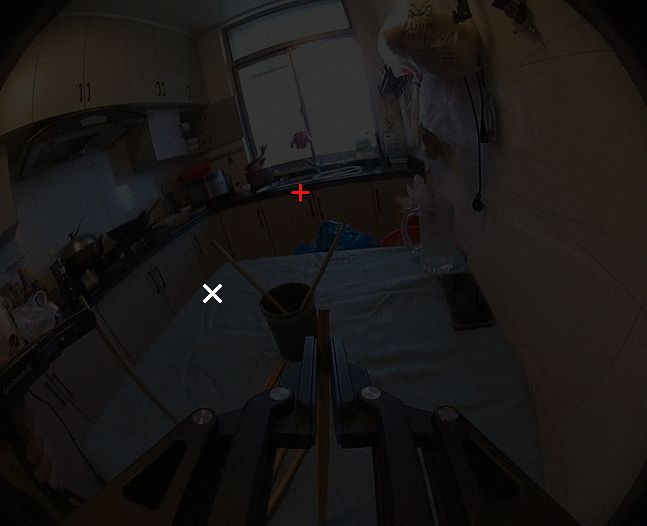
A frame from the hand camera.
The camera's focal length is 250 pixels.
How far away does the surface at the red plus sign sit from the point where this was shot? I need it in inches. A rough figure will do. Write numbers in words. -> sixty inches
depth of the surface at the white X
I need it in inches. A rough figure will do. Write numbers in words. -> twenty-five inches
